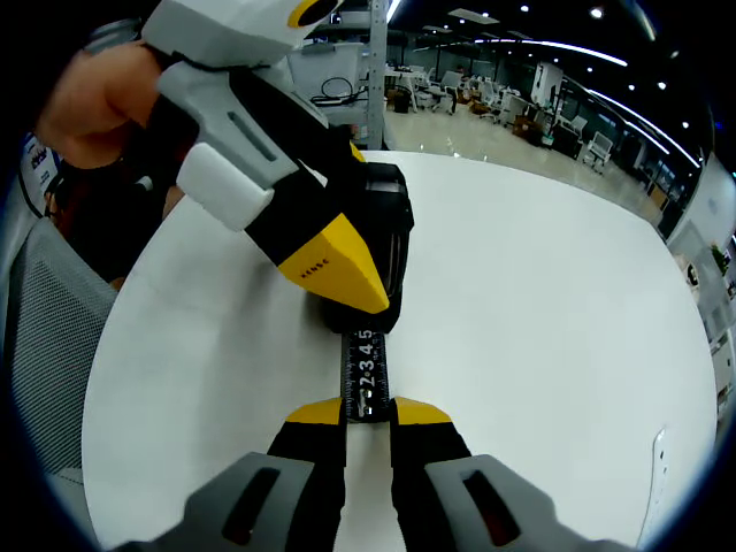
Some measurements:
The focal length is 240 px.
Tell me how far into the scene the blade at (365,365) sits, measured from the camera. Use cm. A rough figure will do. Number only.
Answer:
13
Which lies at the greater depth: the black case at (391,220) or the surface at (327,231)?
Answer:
black case at (391,220)
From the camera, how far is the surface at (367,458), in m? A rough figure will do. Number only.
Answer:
0.11
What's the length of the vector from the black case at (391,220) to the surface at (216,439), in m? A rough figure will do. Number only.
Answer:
0.16
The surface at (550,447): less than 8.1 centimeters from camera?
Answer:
No.
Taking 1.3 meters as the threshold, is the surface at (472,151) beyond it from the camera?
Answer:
Yes.
